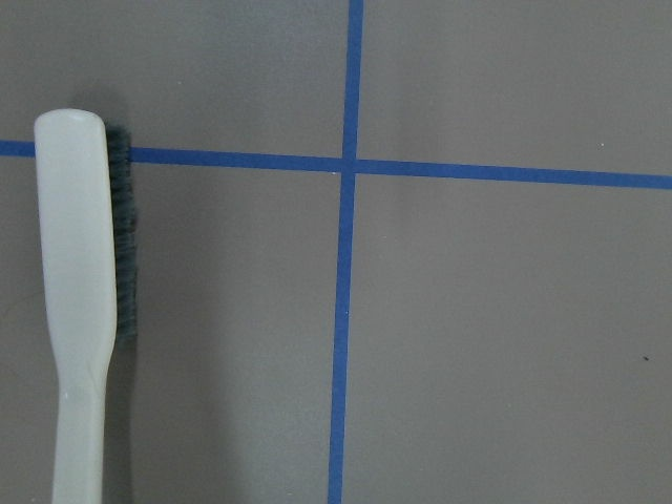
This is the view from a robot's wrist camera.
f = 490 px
Report the depth value at point (428,102). No need to be exact. 13 inches
How far is point (278,429) from me, looking through this camera? No need to be exact. 13 inches
So how far away from us is point (439,449) in this picture? No need to be exact. 14 inches
Where along the depth axis is point (37,106), counting from the camera? No need to be exact. 12 inches
Depth of point (548,62) from the viewer? No need to be exact. 14 inches
8 inches: is point (654,132) farther than that from the camera? yep
What's the depth to point (39,475)? No need to be exact. 13 inches
